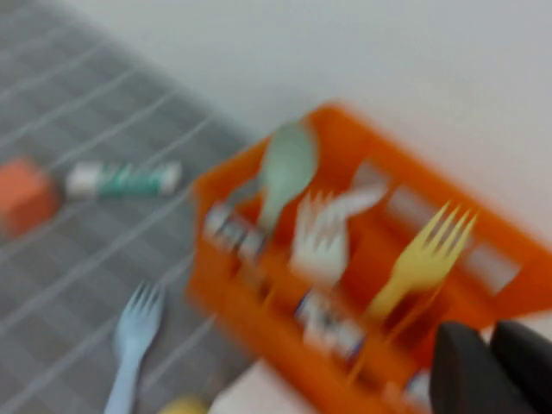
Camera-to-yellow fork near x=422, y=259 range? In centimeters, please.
28.5cm.
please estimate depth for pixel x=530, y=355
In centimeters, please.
10.1cm.
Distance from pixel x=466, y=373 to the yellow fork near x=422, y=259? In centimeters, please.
20.0cm.
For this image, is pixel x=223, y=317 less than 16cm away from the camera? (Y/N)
N.
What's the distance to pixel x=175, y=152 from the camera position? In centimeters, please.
46.7cm.
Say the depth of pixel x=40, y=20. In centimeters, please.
54.2cm.
